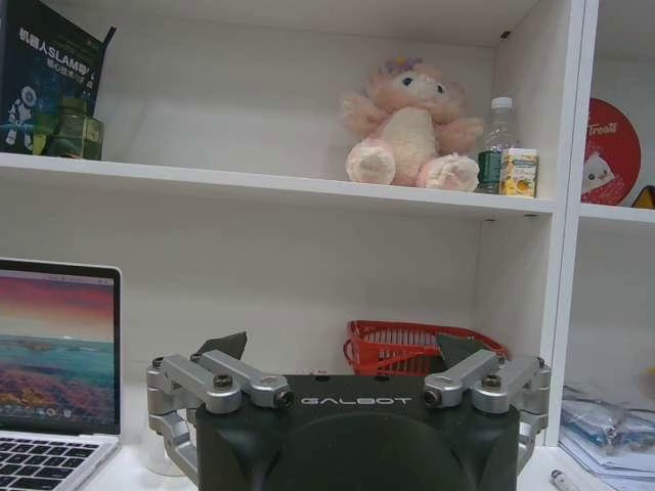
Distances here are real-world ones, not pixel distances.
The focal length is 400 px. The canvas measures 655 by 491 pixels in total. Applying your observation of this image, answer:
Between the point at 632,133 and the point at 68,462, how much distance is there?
0.982 metres

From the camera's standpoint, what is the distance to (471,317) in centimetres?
79.1

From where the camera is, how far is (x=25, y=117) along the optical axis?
2.040 ft

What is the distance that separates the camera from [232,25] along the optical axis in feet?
2.513

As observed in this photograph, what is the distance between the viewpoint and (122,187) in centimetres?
68.7

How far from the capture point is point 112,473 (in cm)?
41.8

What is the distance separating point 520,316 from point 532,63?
404 mm

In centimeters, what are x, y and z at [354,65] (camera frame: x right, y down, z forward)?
(6.2, -35.6, 77.5)

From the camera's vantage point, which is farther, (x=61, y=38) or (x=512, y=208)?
(x=61, y=38)

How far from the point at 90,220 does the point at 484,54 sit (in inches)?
32.64

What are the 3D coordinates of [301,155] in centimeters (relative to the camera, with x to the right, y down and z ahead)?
(-4.1, -18.0, 77.5)

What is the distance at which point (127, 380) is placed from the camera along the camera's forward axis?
680mm

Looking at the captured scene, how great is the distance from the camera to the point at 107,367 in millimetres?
457

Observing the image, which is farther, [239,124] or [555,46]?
[239,124]

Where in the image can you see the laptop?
(51, 338)

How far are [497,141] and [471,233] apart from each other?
0.200 metres

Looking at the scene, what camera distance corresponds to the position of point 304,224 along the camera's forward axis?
777mm

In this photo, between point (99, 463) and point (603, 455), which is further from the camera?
point (603, 455)
